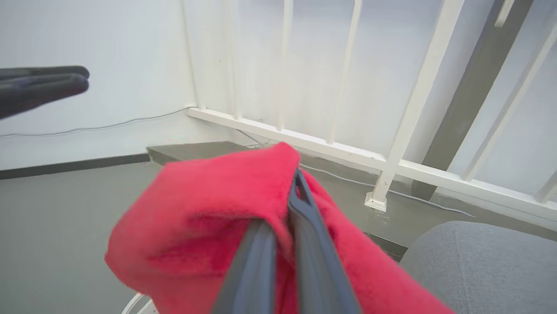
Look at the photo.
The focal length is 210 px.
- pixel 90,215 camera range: 731 mm
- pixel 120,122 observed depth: 907 mm
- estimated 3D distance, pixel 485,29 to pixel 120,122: 1330 mm
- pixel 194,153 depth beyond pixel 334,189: 166 mm
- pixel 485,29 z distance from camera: 569 mm
